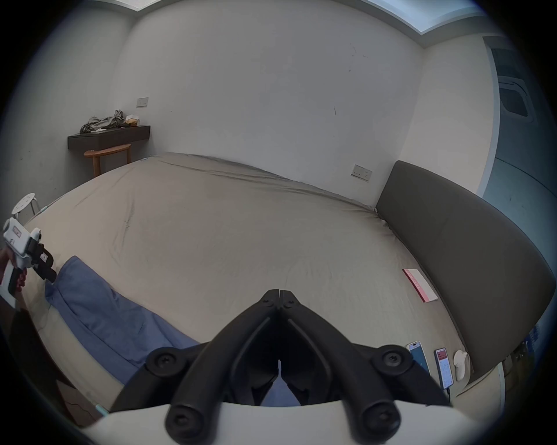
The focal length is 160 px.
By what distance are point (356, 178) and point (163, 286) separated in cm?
144.0

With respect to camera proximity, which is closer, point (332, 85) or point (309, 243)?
point (309, 243)

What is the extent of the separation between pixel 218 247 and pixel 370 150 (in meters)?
1.330

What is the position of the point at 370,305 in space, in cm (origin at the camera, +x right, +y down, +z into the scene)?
(28.5, 25.3, 41.7)

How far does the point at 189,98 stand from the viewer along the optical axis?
100.8 centimetres

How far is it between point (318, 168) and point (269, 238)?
0.918 meters

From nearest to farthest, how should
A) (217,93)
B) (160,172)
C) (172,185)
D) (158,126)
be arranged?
(172,185) → (160,172) → (217,93) → (158,126)

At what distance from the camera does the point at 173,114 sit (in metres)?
1.070

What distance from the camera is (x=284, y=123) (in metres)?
1.110

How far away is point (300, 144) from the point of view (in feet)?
3.880

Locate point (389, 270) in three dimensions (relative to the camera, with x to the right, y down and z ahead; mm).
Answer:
(484, 207, 598)

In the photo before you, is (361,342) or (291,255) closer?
(361,342)

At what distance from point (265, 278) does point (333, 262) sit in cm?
26.5

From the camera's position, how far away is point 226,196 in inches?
29.96

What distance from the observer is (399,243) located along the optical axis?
0.878 metres

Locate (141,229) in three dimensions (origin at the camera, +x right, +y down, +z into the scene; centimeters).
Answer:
(-43.9, 2.0, 41.3)

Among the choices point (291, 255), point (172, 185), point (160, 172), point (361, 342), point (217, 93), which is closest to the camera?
point (361, 342)

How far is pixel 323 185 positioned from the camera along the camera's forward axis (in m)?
1.331

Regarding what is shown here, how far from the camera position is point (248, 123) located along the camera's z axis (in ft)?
3.689

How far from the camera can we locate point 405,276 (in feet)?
1.927

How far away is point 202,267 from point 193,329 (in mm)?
168

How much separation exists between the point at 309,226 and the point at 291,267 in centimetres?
29.5
